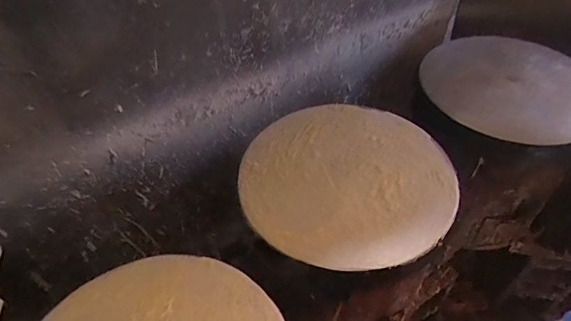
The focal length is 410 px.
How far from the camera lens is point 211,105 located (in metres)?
0.909

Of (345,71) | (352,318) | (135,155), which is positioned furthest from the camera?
(345,71)

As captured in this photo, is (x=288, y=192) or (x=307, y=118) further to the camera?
(x=307, y=118)

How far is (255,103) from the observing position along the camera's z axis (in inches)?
38.81

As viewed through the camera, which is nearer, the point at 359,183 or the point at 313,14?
the point at 359,183

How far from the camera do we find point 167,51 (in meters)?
0.773

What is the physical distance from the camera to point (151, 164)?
0.924 metres

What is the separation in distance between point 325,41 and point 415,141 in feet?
1.123

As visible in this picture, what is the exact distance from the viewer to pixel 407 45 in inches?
48.18

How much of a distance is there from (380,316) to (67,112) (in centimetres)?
69.8

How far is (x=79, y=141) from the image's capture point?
793 mm

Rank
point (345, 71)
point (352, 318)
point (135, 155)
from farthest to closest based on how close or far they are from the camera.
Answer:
point (345, 71) > point (135, 155) > point (352, 318)

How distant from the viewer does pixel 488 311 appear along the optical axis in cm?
148.8

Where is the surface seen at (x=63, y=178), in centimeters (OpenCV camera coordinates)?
(-45.1, 3.8, 83.3)

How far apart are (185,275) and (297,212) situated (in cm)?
20.7

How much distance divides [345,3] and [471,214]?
59.7cm

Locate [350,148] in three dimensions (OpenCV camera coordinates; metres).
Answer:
(0.127, -0.022, 0.795)

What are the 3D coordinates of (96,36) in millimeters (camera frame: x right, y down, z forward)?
(-319, -209, 691)

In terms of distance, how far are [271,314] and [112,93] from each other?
495 millimetres

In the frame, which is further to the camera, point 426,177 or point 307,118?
point 307,118

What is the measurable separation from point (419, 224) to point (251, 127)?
1.621 feet

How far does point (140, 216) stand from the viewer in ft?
3.327

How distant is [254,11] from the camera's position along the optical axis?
2.697 feet
